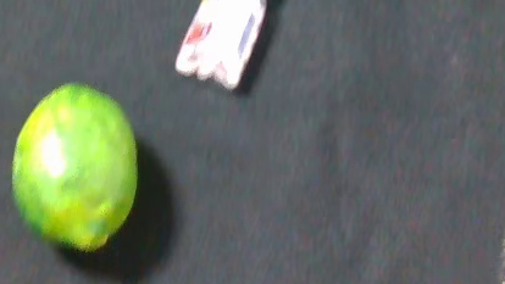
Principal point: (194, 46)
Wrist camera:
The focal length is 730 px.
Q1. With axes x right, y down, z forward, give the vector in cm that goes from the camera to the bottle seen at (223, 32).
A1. (1.7, -0.8, 42.6)

